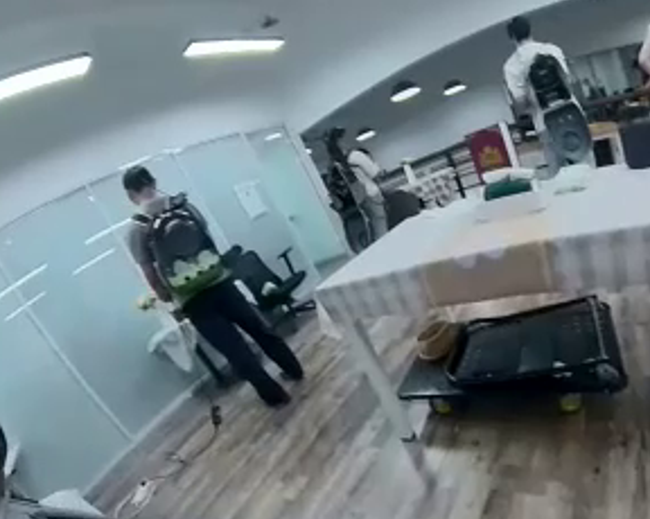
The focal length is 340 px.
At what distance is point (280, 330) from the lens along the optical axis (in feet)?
12.752

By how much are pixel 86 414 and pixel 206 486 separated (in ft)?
6.114

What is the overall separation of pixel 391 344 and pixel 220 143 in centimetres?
378.0

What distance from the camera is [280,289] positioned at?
3657mm

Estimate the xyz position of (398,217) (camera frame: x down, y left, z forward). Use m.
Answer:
(-0.452, -0.752, 3.613)

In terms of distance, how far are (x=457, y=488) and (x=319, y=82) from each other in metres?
5.750

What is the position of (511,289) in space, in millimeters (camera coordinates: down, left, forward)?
(55, -457, 776)

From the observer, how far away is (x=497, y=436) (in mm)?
1070

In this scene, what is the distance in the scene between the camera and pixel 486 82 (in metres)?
4.658

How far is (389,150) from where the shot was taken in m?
5.783

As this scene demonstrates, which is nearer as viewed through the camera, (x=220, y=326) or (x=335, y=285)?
(x=335, y=285)

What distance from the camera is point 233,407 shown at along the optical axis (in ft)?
8.346

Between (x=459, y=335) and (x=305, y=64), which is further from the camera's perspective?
(x=305, y=64)

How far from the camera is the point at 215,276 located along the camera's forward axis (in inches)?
88.24

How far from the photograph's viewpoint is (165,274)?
214.9 centimetres

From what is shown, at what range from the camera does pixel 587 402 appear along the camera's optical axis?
39.10 inches

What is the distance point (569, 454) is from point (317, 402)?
1.476 meters

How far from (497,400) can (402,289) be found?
76.7 centimetres

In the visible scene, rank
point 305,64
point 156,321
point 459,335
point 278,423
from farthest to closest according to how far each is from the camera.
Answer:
1. point 305,64
2. point 156,321
3. point 278,423
4. point 459,335

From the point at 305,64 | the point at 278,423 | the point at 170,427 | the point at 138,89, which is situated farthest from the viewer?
the point at 305,64

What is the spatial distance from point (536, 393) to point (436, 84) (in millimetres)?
5160

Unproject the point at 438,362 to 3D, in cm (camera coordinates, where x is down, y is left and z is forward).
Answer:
(45.1, -52.0, 144.6)
